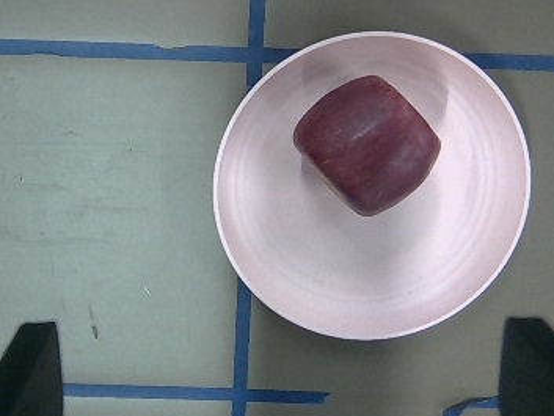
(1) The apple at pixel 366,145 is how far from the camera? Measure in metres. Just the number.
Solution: 0.408
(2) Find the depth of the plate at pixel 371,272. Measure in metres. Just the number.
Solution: 0.500
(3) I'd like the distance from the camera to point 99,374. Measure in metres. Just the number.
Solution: 0.516
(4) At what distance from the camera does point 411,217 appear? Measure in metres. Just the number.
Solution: 0.493
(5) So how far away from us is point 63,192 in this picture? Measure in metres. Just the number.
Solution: 0.478
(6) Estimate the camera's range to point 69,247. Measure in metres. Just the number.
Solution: 0.489
